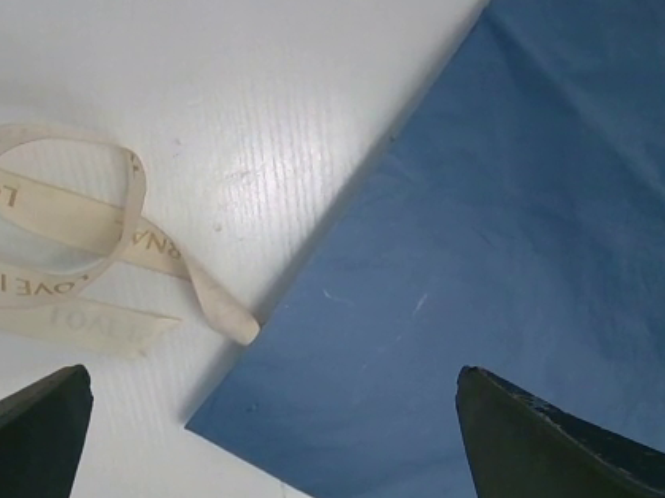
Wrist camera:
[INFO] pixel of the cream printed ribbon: (35, 287)
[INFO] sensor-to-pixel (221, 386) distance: 0.315 metres.
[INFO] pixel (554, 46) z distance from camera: 0.352 metres.
